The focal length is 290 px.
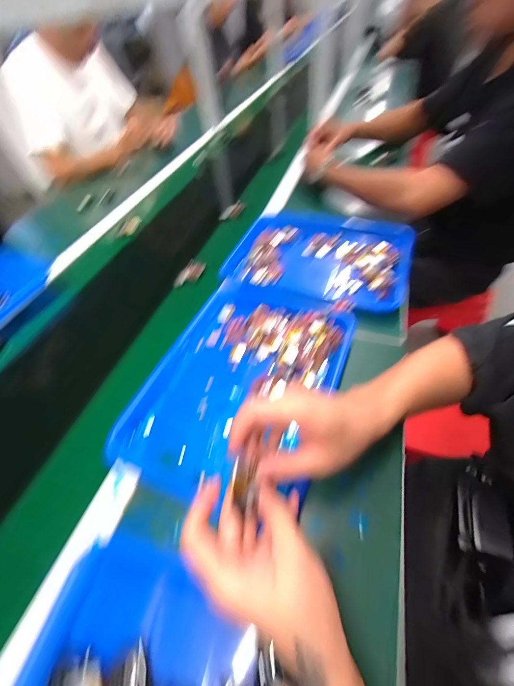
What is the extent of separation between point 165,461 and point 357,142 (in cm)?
102.7

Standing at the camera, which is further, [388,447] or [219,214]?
[219,214]

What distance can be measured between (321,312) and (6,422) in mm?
923

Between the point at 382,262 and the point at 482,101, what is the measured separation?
1.681 feet

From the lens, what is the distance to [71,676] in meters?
0.244

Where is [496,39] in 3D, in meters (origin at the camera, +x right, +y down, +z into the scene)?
(0.523, -0.664, 0.625)

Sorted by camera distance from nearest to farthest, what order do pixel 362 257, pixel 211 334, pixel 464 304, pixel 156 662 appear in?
pixel 156 662 → pixel 211 334 → pixel 362 257 → pixel 464 304

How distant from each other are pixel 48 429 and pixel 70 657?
2.565 feet

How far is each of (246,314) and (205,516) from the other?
1.106ft

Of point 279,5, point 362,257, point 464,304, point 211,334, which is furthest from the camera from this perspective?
point 279,5

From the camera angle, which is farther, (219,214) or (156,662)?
(219,214)

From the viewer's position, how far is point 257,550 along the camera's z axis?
20.9cm

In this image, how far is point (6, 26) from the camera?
135.8cm

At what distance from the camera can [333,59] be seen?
1.333 meters

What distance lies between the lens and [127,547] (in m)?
0.301

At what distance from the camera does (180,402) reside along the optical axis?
16.03 inches

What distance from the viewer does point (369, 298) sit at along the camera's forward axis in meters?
0.498

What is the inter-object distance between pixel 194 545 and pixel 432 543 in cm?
32.6

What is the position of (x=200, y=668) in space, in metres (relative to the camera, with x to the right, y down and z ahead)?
(-0.049, 0.282, 0.248)

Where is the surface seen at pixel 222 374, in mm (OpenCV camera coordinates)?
(-52, 47, 435)

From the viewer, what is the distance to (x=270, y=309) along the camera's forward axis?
490 millimetres

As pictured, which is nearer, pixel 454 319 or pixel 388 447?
pixel 388 447

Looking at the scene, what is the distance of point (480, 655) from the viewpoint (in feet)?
0.928
